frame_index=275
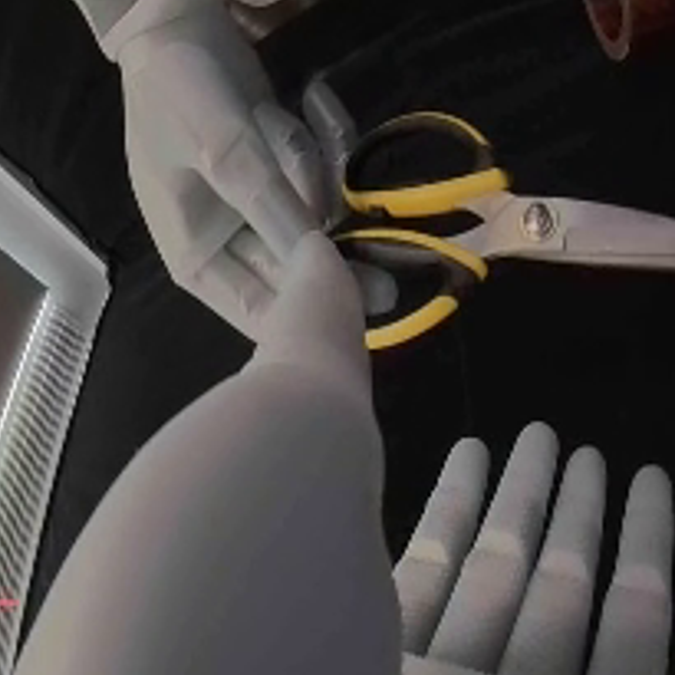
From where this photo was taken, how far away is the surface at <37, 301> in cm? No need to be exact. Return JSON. {"result_cm": 134}
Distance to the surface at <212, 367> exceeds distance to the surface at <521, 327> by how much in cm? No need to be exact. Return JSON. {"result_cm": 37}
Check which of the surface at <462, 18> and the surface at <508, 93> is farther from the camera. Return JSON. {"result": "surface at <462, 18>"}
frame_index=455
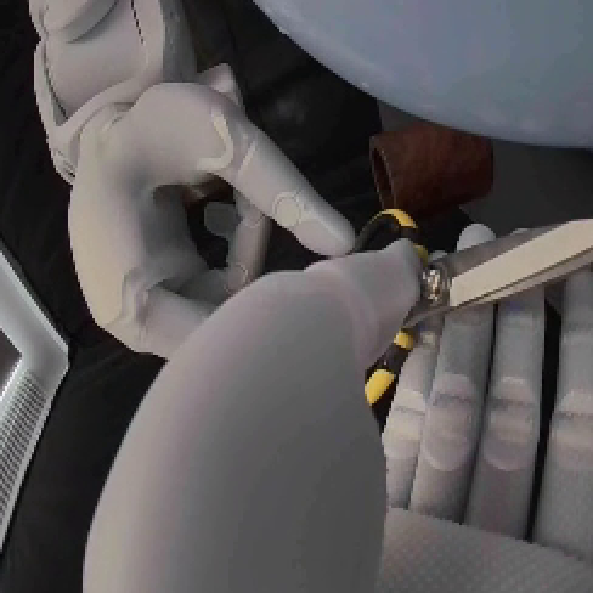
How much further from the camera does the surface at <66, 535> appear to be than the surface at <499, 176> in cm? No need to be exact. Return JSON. {"result_cm": 47}
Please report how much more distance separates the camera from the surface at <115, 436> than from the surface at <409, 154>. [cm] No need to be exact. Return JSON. {"result_cm": 65}
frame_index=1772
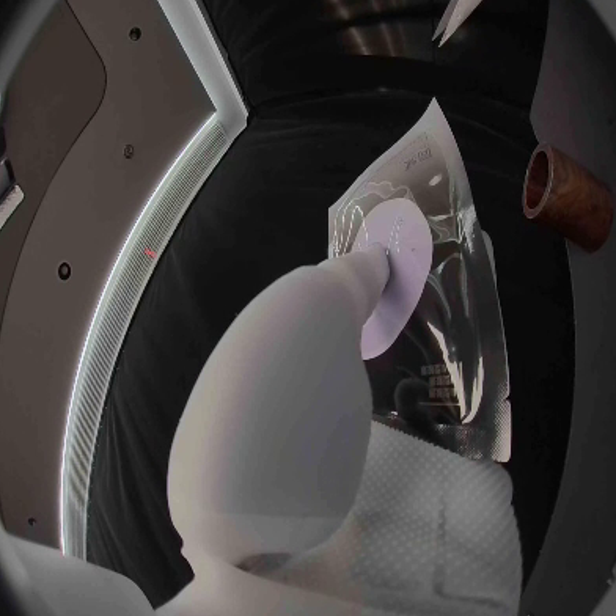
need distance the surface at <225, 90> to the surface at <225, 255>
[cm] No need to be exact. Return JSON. {"result_cm": 102}
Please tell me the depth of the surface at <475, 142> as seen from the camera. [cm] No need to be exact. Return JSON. {"result_cm": 61}
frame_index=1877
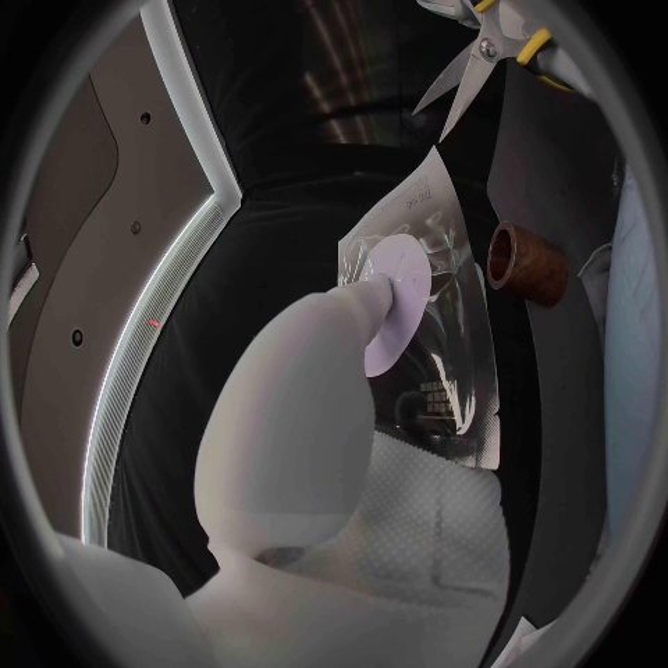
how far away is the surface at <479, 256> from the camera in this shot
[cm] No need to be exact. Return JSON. {"result_cm": 65}
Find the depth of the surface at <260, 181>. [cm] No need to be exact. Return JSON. {"result_cm": 118}
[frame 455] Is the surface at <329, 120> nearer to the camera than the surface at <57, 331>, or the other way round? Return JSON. {"result": "surface at <329, 120>"}
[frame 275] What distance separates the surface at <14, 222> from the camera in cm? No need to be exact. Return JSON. {"result_cm": 127}
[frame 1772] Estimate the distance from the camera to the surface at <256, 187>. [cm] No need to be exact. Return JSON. {"result_cm": 100}
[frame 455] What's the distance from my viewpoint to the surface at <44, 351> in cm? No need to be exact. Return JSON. {"result_cm": 132}
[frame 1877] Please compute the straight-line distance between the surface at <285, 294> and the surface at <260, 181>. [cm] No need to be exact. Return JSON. {"result_cm": 94}
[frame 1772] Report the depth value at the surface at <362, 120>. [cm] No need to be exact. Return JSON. {"result_cm": 90}
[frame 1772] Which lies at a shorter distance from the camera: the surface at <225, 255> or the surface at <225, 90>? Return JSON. {"result": "surface at <225, 255>"}
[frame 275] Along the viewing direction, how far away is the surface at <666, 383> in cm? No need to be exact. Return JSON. {"result_cm": 47}
